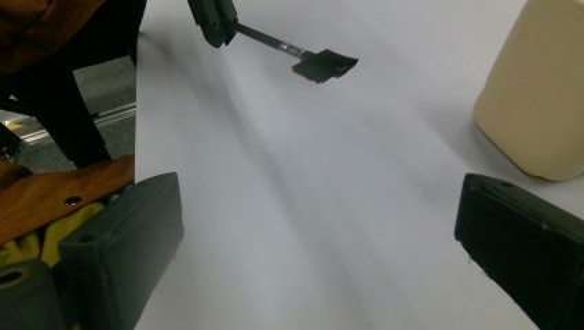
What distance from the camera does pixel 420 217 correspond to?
20.2cm

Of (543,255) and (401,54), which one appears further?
(401,54)

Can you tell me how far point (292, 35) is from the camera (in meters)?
0.358

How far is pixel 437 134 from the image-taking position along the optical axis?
244mm

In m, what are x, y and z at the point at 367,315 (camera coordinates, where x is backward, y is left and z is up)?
(-0.170, -0.043, -0.087)

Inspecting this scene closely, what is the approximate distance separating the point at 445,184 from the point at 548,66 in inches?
3.60

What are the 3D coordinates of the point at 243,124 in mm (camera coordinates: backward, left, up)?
(-275, 44, 37)

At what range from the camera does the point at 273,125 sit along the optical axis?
0.884 ft

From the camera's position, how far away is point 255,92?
300 millimetres

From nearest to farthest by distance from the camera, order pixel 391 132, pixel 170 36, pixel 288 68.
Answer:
pixel 391 132
pixel 288 68
pixel 170 36

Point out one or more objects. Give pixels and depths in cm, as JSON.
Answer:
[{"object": "cup", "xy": [537, 88], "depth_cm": 17.7}]

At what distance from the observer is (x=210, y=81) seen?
319 millimetres

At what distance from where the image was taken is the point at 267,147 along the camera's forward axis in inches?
10.01

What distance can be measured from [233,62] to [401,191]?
23.2cm

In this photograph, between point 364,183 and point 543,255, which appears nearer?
point 543,255

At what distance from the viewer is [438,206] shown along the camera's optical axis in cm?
20.5

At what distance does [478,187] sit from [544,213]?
0.66 inches

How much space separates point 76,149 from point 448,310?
0.547 meters
